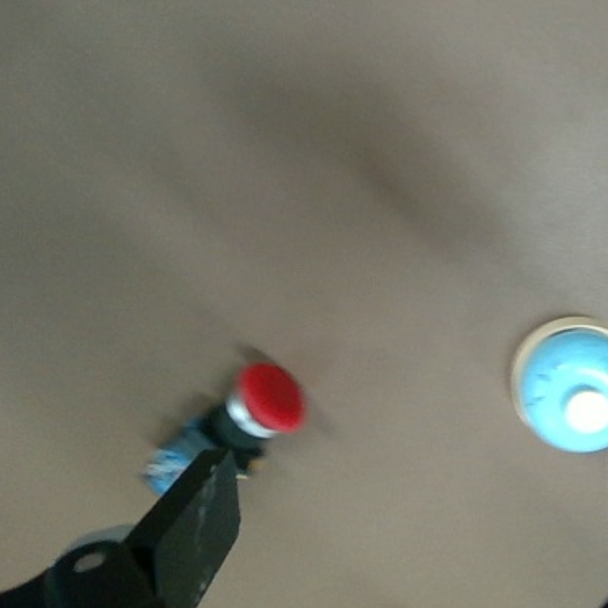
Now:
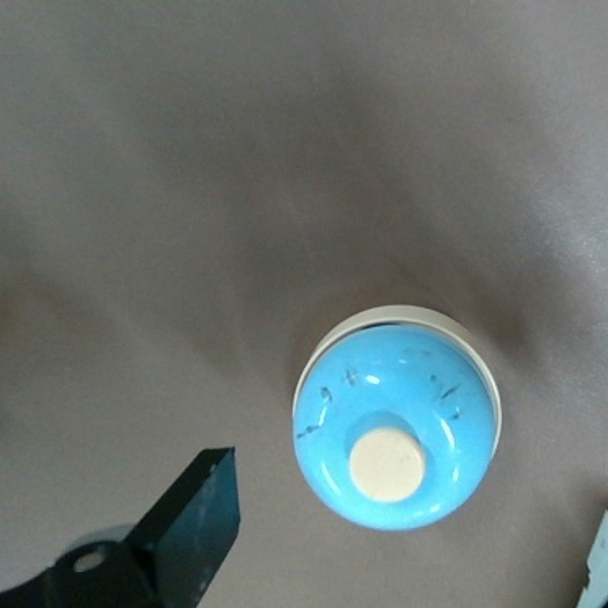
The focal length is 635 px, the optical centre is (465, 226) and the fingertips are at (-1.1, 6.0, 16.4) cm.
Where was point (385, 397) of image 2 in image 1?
[579, 374]
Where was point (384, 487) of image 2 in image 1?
[589, 425]
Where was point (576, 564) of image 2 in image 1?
out of view
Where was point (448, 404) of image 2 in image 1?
out of view
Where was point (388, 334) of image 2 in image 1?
[571, 337]
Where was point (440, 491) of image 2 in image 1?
out of view
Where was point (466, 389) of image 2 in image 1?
out of view
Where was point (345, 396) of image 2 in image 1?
[556, 377]
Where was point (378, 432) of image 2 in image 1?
[580, 394]
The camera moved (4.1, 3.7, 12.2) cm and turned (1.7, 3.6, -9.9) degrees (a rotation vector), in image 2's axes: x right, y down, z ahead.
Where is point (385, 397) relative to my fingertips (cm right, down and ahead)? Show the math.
Match in image 1: (579, 374)
Lens distortion: small
Corrected for the turn = (579, 374) rotated by (-1.7, -3.6, 9.9) degrees = (510, 407)
Shift in x = 510 - 385 = 125 px
Pixels from centre = 510 - 465 = 45 px
Depth = (focal length × move right - pixels from centre × move ahead) / shift = (635 × 4.1 - 45 × 12.2) / 125 = (2603.5 - 549) / 125 = 2054.5 / 125 = 16.4 cm
Right of the camera = (x - centre x) × depth / focal length = (385 - 465) × 16.4 / 635 = -2.1 cm
Down from the camera = (y - centre y) × depth / focal length = (397 - 226) × 16.4 / 635 = 4.4 cm
From the fingertips = (right, down, depth) - fingertips = (-2.1, 4.4, 16.4) - (-1.1, 6.0, 16.4) = (-1.0, -1.6, 0.0) cm
Would closing now pinch that exact spot? maybe
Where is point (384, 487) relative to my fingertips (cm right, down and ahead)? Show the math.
Match in image 1: (589, 425)
Lens distortion: small
Corrected for the turn = (589, 425) rotated by (-1.7, -3.6, 9.9) degrees = (512, 459)
Shift in x = 512 - 384 = 128 px
Pixels from centre = 512 - 465 = 47 px
Depth = (focal length × move right - pixels from centre × move ahead) / shift = (635 × 4.1 - 47 × 12.2) / 128 = (2603.5 - 573.4) / 128 = 2030.1 / 128 = 15.9 cm
Right of the camera = (x - centre x) × depth / focal length = (384 - 465) × 15.9 / 635 = -2.0 cm
Down from the camera = (y - centre y) × depth / focal length = (487 - 226) × 15.9 / 635 = 6.5 cm
From the fingertips = (right, down, depth) - fingertips = (-2.0, 6.5, 15.9) - (-1.1, 6.0, 16.4) = (-0.9, 0.5, -0.5) cm
Would closing now pinch that exact spot? yes
